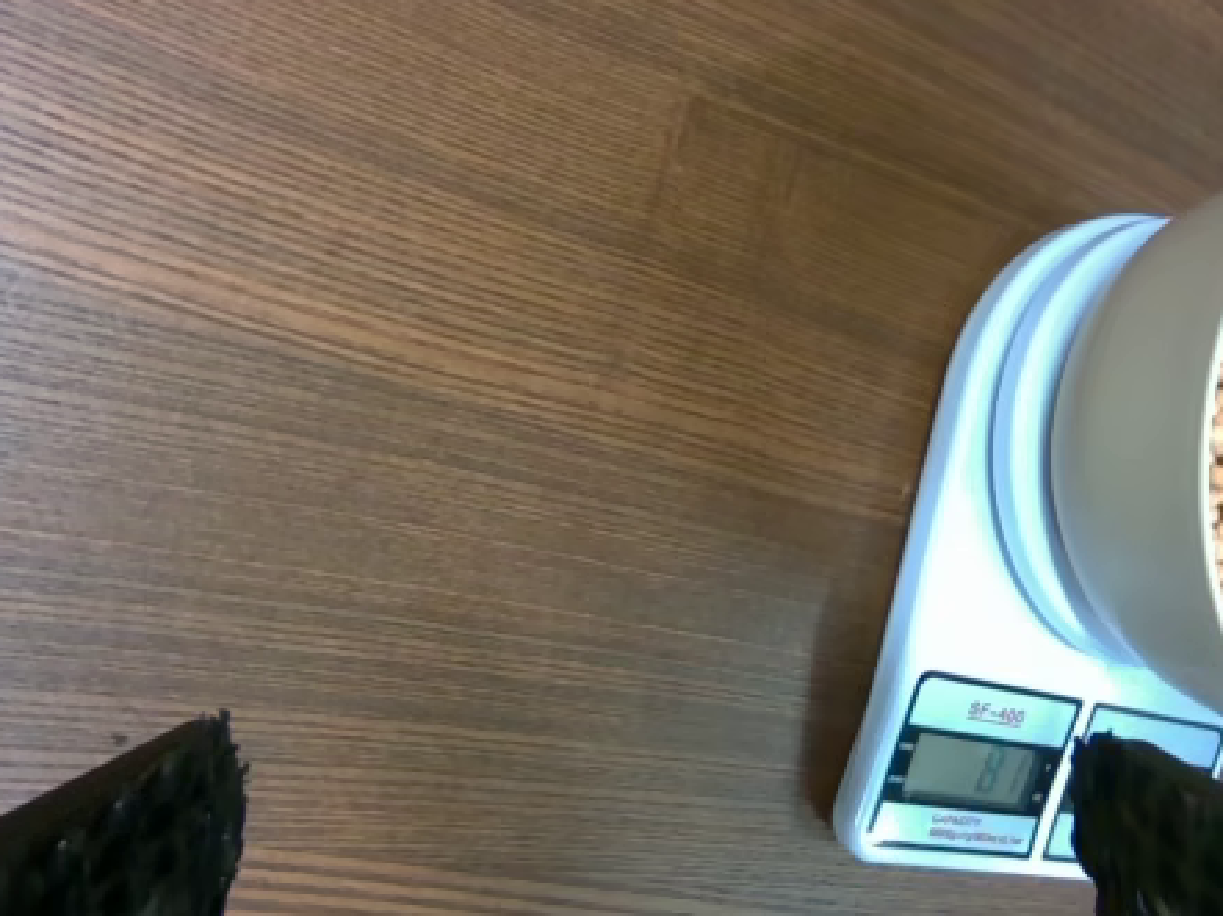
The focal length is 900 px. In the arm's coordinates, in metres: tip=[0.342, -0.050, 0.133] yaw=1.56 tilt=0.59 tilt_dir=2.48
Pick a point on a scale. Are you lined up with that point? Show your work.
Scale: at (1005, 673)
Where the gripper would land: (462, 589)
Error right in the image ~ 0.158 m
Error up in the image ~ -0.029 m
Image right, in the arm's axes = (cos(yaw), sin(yaw)) = (cos(1.56), sin(1.56)) = (0.011, 1.000)
Image up, in the arm's axes = (-sin(yaw), cos(yaw)) = (-1.000, 0.011)
Move = error right * image right + error up * image up = 0.158 * (0.011, 1.000) + (-0.029) * (-1.000, 0.011) = (0.031, 0.158) m
Target = tip + move = (0.342, -0.050) + (0.031, 0.158) = (0.373, 0.108) m
Distance to move = sqrt(0.031**2 + 0.158**2) = 0.161 m
Lined up (within 0.02 m)? 0.161 >= 0.02, so no
